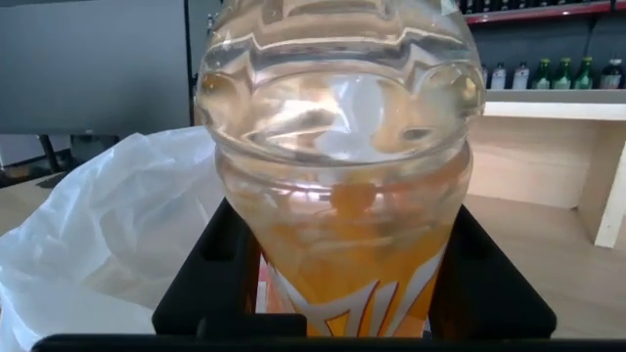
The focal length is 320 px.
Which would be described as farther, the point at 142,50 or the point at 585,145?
the point at 142,50

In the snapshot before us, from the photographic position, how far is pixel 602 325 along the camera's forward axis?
0.993 feet

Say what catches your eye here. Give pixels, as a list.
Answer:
- bottle (342, 186)

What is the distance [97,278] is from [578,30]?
1.980 meters

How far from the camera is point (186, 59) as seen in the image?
65.1cm

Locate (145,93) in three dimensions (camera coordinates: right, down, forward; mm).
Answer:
(-358, -177, 686)

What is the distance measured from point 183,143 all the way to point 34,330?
0.714ft

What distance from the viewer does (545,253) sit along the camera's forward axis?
41.1cm

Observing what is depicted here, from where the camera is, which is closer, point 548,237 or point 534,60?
point 548,237

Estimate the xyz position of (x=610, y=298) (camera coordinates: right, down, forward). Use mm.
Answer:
(313, 129, 333)

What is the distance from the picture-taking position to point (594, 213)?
1.398 ft

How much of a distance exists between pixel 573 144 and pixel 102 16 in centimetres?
88.2

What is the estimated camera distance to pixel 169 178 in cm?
37.4

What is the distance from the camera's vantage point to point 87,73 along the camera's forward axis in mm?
703

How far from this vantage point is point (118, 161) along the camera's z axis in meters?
0.318

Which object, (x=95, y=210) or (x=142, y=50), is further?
(x=142, y=50)

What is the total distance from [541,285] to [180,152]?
0.439m

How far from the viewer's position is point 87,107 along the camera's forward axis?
2.371ft
